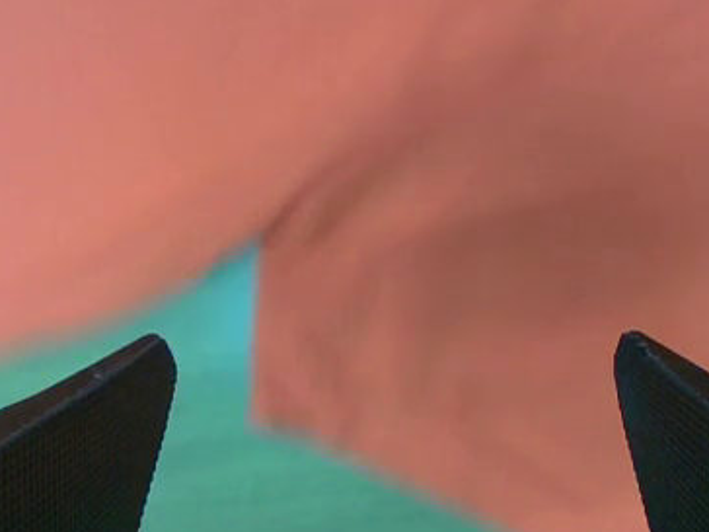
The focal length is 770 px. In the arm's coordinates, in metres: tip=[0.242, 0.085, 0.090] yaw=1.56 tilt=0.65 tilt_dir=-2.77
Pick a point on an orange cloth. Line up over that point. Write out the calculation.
Orange cloth: at (546, 67)
Where the gripper would land: (471, 249)
Error right in the picture ≈ 0.019 m
Error up in the picture ≈ 0.051 m
Picture right, in the arm's axes = (cos(yaw), sin(yaw)) = (cos(1.56), sin(1.56)) = (0.011, 1.000)
Picture up, in the arm's axes = (-sin(yaw), cos(yaw)) = (-1.000, 0.011)
Move = error right × picture right + error up × picture up = 0.019 × (0.011, 1.000) + 0.051 × (-1.000, 0.011) = (-0.051, 0.020) m
Goal = tip + move = (0.242, 0.085) + (-0.051, 0.020) = (0.191, 0.105) m
Distance to move = √((-0.051)² + 0.020²) = 0.055 m
Lined up already (within 0.02 m)? 0.055 ≥ 0.02, so no
